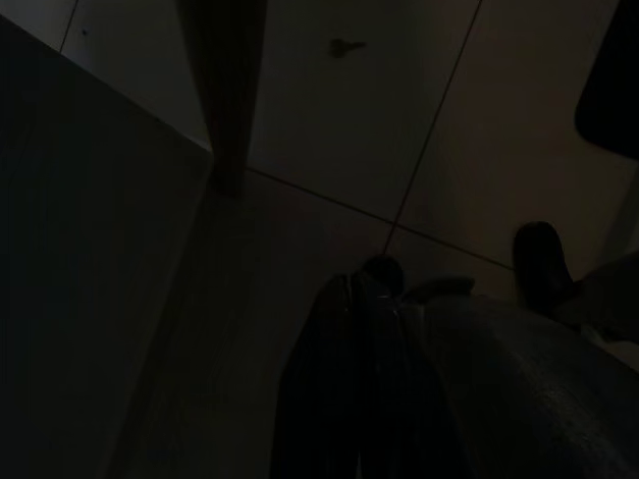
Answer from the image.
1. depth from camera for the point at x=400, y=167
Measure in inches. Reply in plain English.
Around 24.9 in.
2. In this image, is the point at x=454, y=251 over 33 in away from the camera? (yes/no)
No.
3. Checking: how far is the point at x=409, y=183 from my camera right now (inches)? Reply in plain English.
I'd estimate 24.9 in.
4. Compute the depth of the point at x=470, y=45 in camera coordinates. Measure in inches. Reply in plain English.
Roughly 25.1 in from the viewpoint.
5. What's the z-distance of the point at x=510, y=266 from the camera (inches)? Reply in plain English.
25.1 in.
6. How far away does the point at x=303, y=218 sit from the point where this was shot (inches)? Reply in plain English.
Estimated at 24.6 in.
